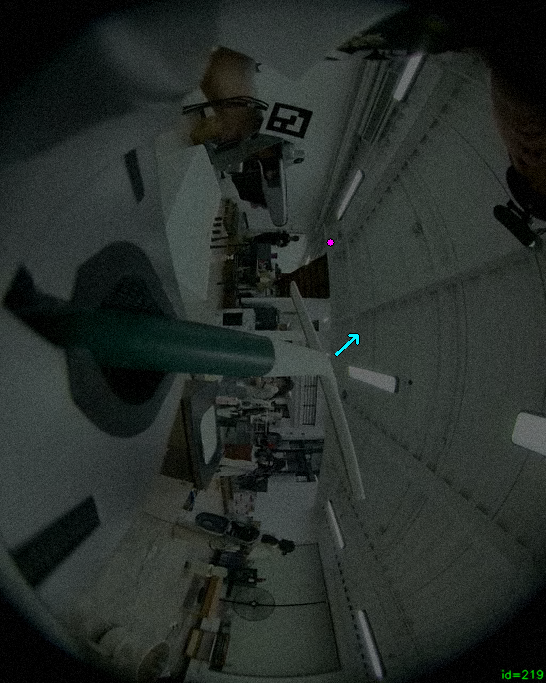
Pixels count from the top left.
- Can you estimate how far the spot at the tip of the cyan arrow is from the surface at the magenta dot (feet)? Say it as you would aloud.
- Nine feet
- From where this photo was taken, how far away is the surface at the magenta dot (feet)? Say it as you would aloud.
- Twelve feet
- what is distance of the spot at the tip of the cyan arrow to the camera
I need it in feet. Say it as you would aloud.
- Ten feet
